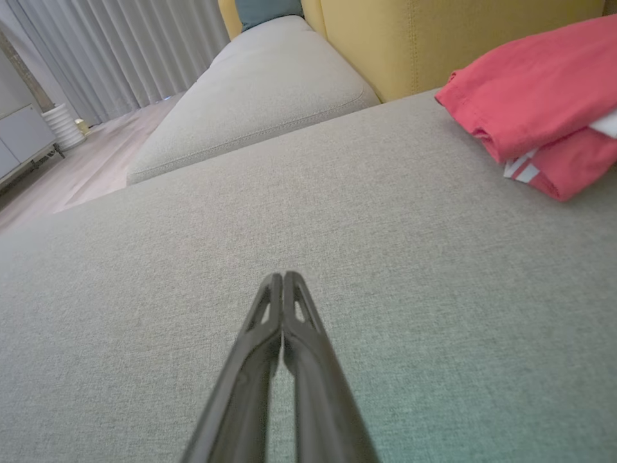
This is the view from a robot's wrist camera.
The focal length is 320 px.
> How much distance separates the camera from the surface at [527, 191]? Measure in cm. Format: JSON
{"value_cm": 21.5}
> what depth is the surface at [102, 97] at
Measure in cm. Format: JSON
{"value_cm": 345.3}
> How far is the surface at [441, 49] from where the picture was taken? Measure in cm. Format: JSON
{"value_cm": 51.2}
